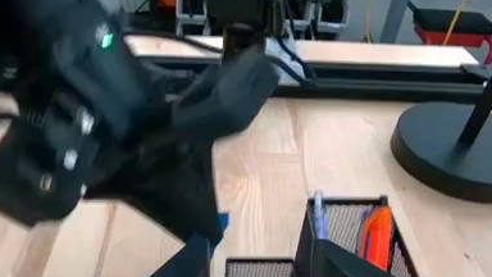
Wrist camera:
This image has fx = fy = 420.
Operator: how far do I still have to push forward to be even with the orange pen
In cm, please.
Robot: 12.2 cm more.
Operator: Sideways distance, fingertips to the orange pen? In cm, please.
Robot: Approximately 8.2 cm to the right.
